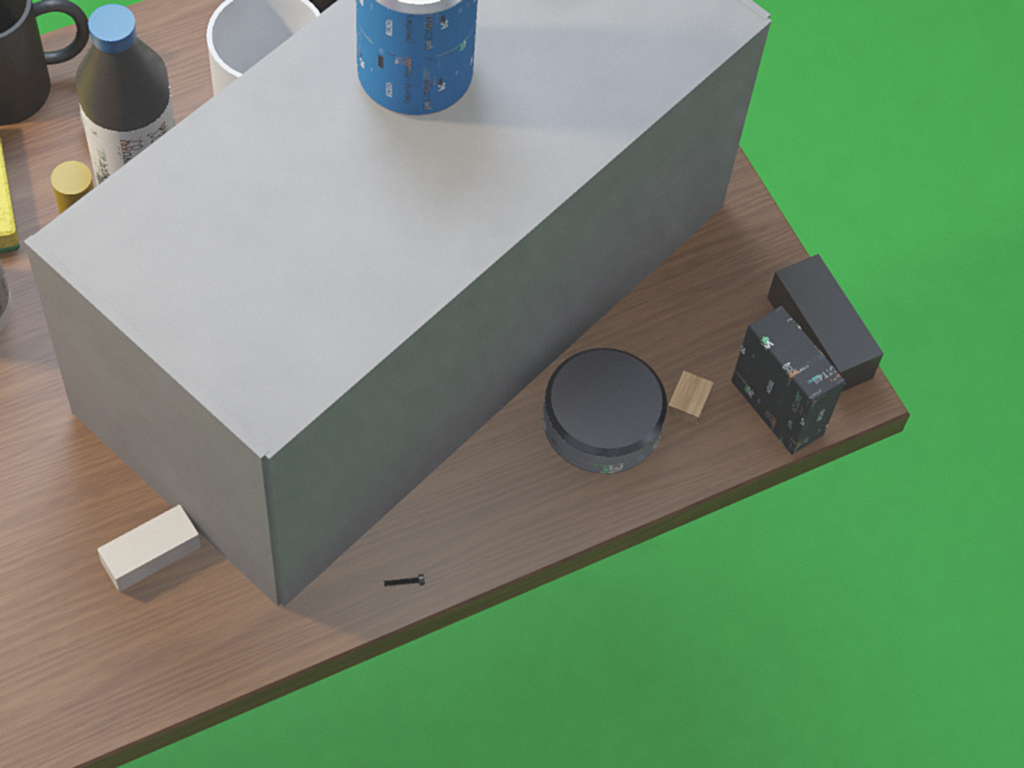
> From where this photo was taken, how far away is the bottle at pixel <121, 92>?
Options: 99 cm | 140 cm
140 cm
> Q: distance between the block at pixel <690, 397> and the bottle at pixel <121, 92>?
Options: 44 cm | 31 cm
44 cm
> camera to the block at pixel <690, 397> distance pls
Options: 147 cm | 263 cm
147 cm
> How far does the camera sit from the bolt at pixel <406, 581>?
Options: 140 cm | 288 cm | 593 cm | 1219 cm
140 cm
